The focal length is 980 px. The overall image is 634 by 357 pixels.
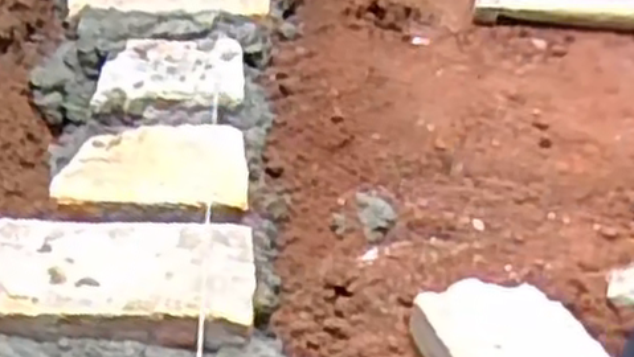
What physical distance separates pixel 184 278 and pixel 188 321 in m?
0.04

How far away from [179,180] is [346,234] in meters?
0.16

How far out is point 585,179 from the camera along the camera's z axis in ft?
3.21

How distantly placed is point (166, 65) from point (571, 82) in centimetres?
45.2

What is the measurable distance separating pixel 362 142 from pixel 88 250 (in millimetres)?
318

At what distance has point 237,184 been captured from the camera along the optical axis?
873 mm

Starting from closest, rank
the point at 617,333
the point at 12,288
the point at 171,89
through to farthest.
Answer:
1. the point at 12,288
2. the point at 617,333
3. the point at 171,89

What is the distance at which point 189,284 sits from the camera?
0.76 meters

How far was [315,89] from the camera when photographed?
1.01 meters

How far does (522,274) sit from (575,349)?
0.14 metres

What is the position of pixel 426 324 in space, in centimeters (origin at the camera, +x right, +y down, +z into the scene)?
(8.5, 11.5, 79.0)

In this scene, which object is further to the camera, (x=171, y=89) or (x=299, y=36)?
(x=299, y=36)

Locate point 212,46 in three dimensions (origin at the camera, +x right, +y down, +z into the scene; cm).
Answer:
(-10.8, -13.6, 101.2)

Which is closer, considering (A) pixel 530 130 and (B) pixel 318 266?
(B) pixel 318 266

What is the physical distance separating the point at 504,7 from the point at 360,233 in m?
0.42

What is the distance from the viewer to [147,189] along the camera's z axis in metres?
0.84

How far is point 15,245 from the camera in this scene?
782 mm

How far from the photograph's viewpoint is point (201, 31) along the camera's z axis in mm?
1038

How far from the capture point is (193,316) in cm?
74.8

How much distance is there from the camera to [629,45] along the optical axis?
1.18 metres

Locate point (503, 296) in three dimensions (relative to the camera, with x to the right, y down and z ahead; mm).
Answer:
(146, 94, 804)

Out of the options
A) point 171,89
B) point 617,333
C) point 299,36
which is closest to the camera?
point 617,333

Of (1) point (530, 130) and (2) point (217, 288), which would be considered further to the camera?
(1) point (530, 130)
